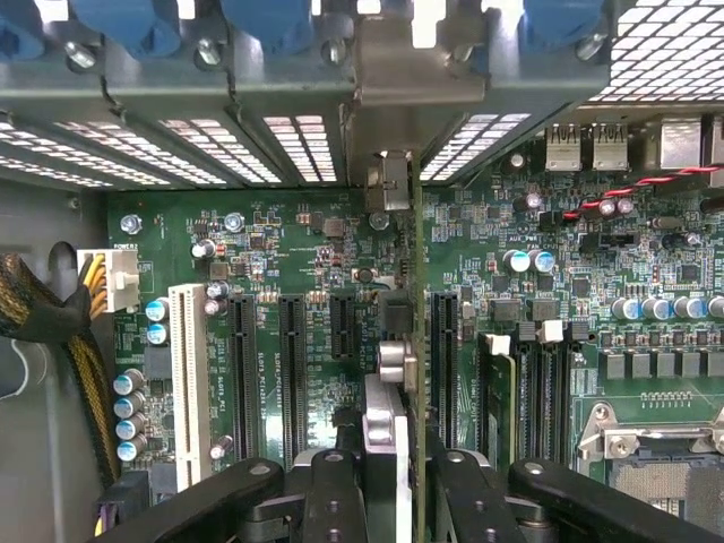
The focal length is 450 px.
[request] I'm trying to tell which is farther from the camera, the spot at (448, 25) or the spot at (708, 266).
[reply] spot at (708, 266)
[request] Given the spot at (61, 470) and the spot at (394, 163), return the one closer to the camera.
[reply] spot at (394, 163)
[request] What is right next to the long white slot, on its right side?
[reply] A long black slot
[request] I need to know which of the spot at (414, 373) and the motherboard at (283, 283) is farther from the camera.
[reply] motherboard
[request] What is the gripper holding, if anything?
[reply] An upright green circuit board with a metal bracket
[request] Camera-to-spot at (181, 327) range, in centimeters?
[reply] 17.0
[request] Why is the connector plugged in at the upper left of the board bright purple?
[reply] It isn't purple; that connector is white.
